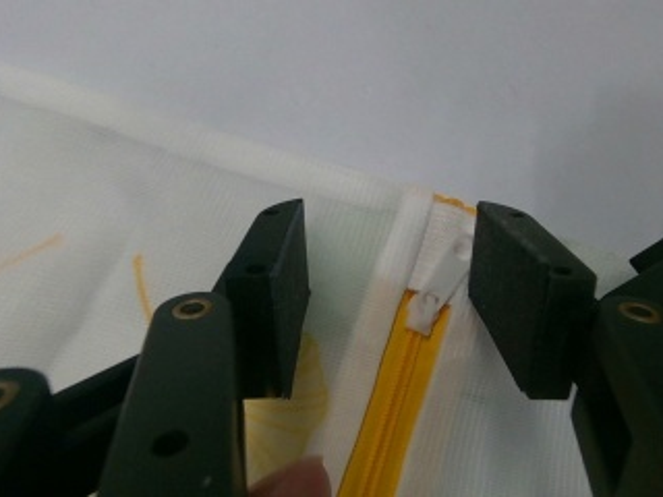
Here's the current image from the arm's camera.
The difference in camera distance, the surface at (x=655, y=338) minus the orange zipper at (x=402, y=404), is -0.040 m.
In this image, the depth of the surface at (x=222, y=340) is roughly 0.066 m.
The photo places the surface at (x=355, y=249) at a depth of 0.114 m.
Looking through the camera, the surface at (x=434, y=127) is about 0.134 m away.
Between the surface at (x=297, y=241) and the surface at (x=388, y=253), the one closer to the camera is the surface at (x=297, y=241).
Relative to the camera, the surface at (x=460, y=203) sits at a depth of 0.118 m.
